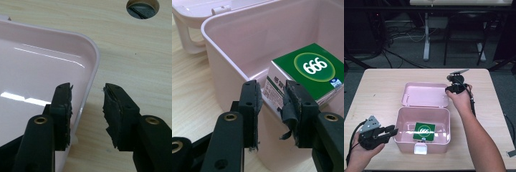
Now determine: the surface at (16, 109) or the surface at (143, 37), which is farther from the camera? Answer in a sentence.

Comparing the surface at (143, 37) and the surface at (16, 109), the more distant object is the surface at (143, 37).

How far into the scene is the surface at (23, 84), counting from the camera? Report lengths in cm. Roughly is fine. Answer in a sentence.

From the look of it, the surface at (23, 84) is 18 cm from the camera.

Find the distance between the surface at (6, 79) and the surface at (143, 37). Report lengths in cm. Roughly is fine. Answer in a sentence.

The direct distance between the surface at (6, 79) and the surface at (143, 37) works out to 20 cm.

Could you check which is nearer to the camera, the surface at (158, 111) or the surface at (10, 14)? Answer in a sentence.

Between the surface at (10, 14) and the surface at (158, 111), the nearer to the camera turns out to be the surface at (158, 111).

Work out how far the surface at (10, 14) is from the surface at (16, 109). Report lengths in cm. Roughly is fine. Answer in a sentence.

From the surface at (10, 14) to the surface at (16, 109) it is 19 cm.

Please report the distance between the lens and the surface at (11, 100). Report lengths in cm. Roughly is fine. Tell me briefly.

The camera depth at the surface at (11, 100) is 18 cm.

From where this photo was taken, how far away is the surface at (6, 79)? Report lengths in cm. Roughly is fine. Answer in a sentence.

The surface at (6, 79) appears at a camera distance of 19 cm.

